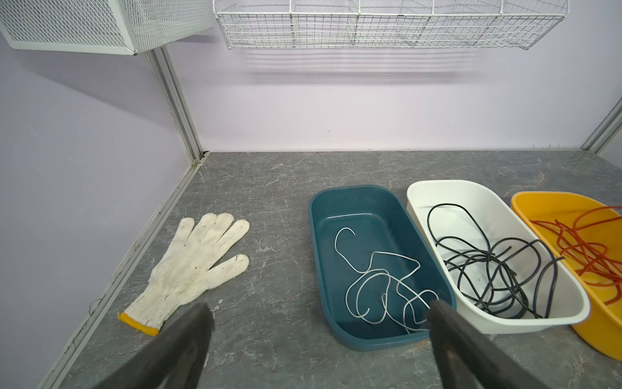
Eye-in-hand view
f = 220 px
When the spot at [434, 306] and the spot at [309, 364] are compared by distance to the camera, the closer is the spot at [434, 306].
Between the spot at [342, 119] and the spot at [201, 229], the distance is 0.442m.
Between the spot at [318, 164] and the spot at [201, 229], the more distant from the lens is the spot at [318, 164].
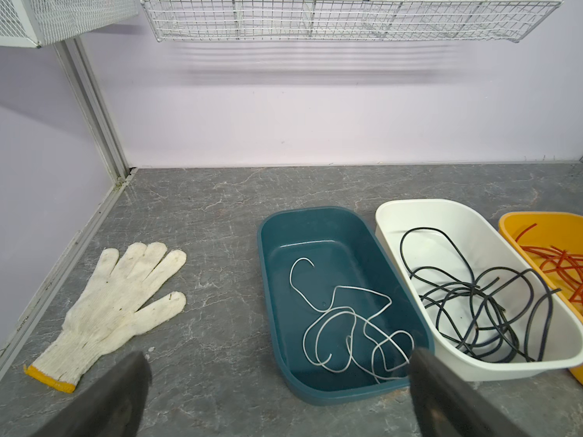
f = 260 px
When the spot at [213, 378] and the spot at [462, 418] are compared by distance to the camera, the closer is the spot at [462, 418].
Between the spot at [213, 324] and the spot at [204, 77], the distance is 0.460m.
Between the spot at [96, 138] and the spot at [213, 324], the more distant from the lens is the spot at [96, 138].
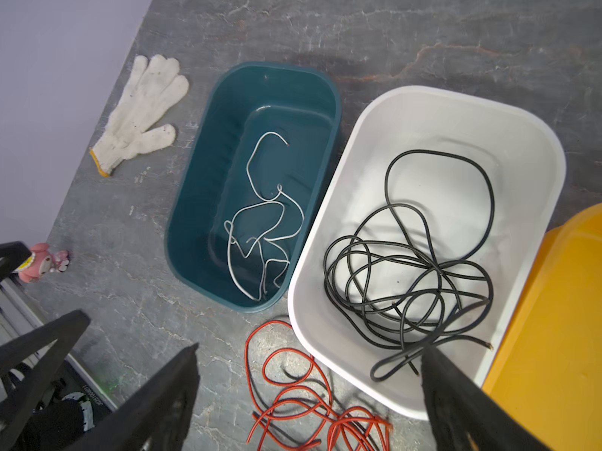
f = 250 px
When the spot at [178, 50] and the spot at [473, 262] are compared by distance to the camera, the closer is the spot at [473, 262].
Between the spot at [540, 347] and the spot at [29, 33], the distance is 0.770m.
Between the spot at [554, 408] and the spot at [29, 33], the more distant from the lens is the spot at [29, 33].
